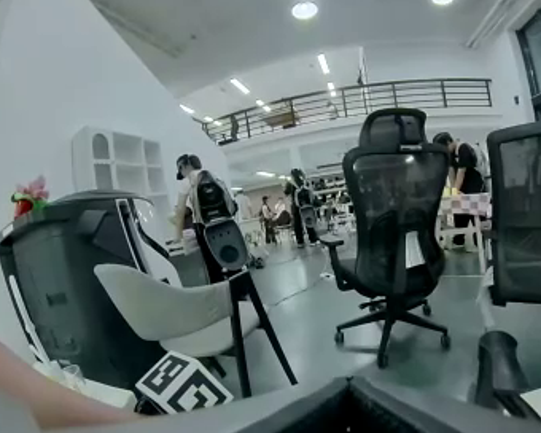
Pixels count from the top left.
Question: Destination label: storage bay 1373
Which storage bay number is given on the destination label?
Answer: The label gives storage bay 1373.

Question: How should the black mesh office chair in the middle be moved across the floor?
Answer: Roll it gently on its casters.

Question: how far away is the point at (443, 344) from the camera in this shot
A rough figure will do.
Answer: ~35 inches.

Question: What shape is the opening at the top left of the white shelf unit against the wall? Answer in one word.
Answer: Arched

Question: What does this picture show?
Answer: It shows a large indoor workspace with office chairs in the foreground, people wearing backpacks further back, and a railed balcony above.

